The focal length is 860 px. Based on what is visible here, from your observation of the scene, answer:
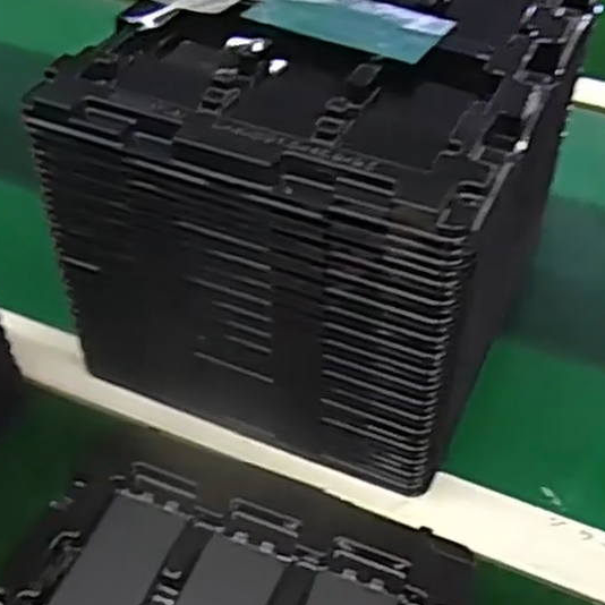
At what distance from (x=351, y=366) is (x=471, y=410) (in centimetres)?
12.7

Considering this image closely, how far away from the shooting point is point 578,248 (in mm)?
617

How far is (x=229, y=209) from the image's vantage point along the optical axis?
0.38m

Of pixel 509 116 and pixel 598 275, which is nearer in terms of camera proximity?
pixel 509 116

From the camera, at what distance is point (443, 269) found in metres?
0.36

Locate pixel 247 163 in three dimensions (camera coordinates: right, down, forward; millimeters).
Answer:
(-23, -58, 364)

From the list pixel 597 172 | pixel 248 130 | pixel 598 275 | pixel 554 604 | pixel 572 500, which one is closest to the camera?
pixel 248 130

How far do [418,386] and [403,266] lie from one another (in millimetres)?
70

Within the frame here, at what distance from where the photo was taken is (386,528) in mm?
436

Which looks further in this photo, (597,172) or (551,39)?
(597,172)

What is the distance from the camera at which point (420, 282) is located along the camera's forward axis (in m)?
0.37

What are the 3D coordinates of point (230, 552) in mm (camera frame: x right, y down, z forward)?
(-37, 128, 434)

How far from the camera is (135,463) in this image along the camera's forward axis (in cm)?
46.4

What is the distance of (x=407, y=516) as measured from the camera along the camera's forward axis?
444 mm

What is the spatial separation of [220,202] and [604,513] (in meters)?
0.27

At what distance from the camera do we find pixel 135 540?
0.44 metres

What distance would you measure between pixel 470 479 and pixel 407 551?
0.07 m

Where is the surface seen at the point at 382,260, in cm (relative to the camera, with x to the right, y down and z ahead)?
(3.4, -1.8, 36.7)

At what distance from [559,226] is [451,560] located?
11.89 inches

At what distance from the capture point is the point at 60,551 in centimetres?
43.4

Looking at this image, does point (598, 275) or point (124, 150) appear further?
point (598, 275)

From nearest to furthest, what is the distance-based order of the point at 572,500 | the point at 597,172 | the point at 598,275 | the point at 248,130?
the point at 248,130 < the point at 572,500 < the point at 598,275 < the point at 597,172

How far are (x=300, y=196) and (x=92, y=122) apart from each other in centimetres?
10.2
